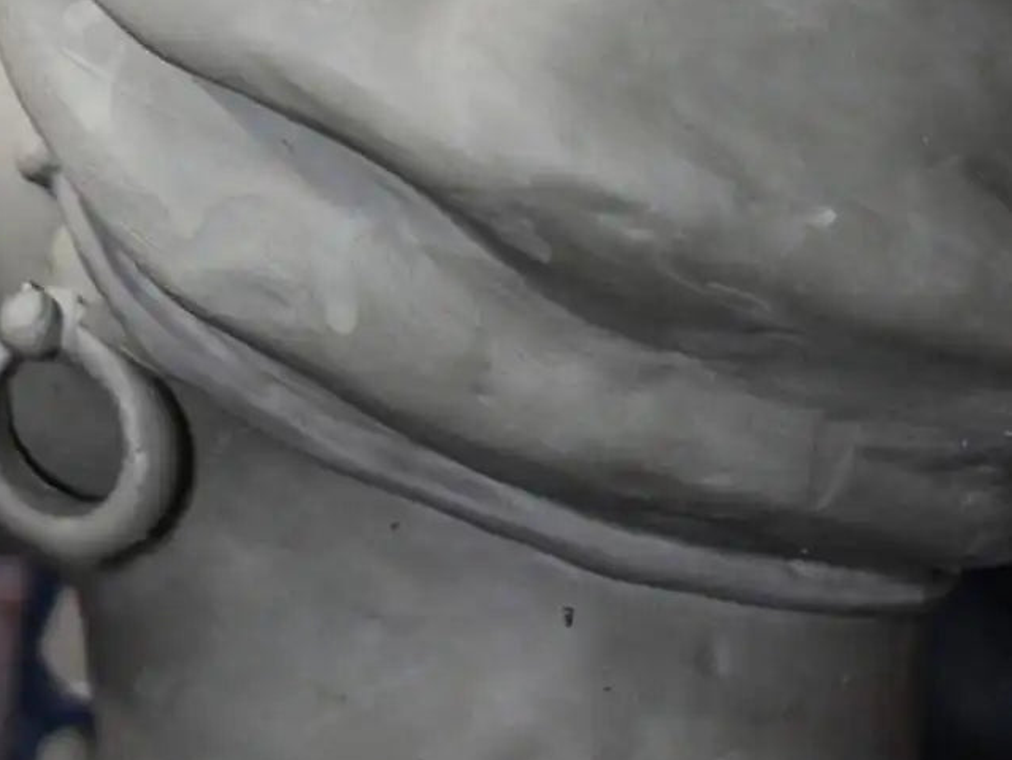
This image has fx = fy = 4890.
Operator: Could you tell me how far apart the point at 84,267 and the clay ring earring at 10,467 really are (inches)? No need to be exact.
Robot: approx. 2 in
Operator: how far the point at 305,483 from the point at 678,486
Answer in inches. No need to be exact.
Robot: approx. 3 in
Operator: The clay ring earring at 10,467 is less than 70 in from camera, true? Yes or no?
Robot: yes
